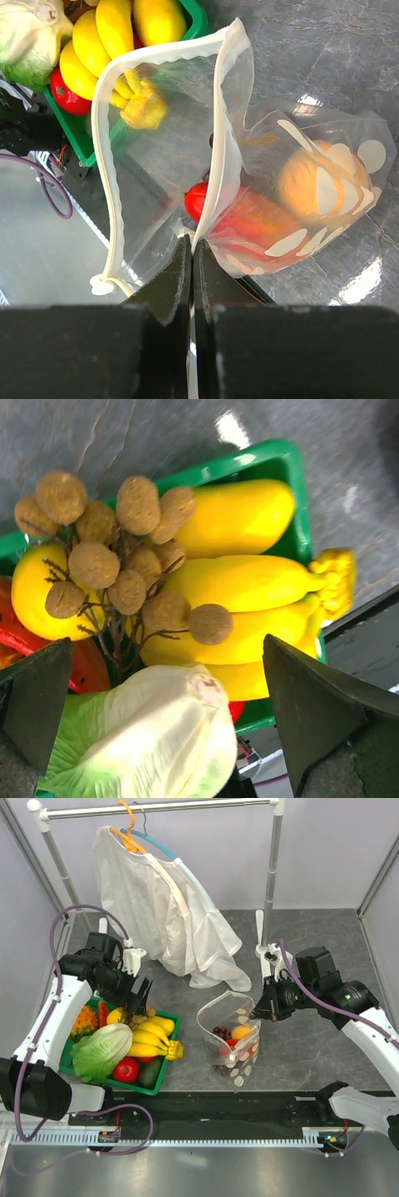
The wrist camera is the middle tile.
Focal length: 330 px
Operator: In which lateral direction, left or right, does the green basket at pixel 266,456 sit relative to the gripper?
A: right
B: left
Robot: A
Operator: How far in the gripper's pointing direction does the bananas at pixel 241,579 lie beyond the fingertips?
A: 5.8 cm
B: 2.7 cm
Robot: A
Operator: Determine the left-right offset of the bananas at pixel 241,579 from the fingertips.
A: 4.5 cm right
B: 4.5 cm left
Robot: A
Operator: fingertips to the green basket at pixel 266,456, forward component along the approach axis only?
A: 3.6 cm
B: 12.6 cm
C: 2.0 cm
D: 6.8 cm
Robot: B
